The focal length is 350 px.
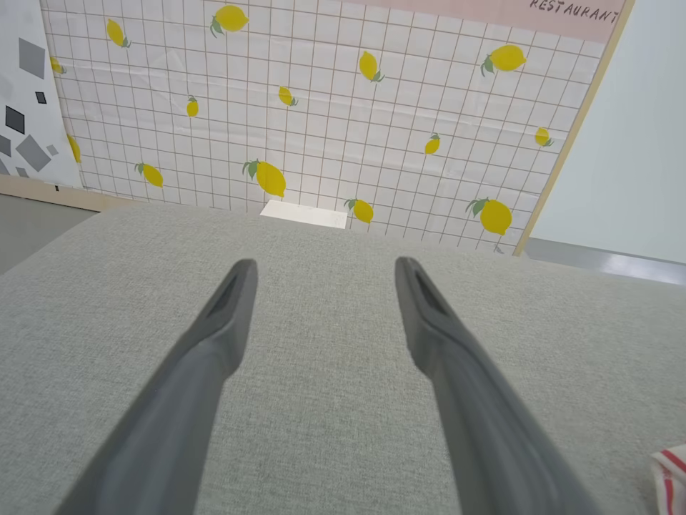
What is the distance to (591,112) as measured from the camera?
3.045 feet

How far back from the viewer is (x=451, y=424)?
0.070 m

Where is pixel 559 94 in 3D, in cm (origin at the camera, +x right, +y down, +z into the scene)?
(46.3, -35.0, 75.9)

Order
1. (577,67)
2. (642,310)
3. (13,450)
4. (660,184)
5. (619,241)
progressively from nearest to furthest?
(13,450), (642,310), (577,67), (660,184), (619,241)

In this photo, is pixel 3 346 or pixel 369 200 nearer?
pixel 3 346

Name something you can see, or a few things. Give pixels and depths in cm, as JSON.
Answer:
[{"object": "lemon-print wall panel", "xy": [319, 106], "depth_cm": 79.8}]

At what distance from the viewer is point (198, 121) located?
831 mm

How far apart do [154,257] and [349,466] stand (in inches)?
9.88

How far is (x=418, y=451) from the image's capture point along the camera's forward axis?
20.2cm

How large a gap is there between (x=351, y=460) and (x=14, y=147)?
1.285m

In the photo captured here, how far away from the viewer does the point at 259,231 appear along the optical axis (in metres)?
0.389

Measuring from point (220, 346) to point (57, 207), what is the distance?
131.8cm

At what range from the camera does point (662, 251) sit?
3.753 ft

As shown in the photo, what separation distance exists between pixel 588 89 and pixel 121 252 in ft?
3.033

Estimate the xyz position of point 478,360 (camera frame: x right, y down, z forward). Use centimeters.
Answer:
(2.7, 2.0, 7.2)

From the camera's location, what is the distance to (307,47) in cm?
73.1

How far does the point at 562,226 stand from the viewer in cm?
111.5
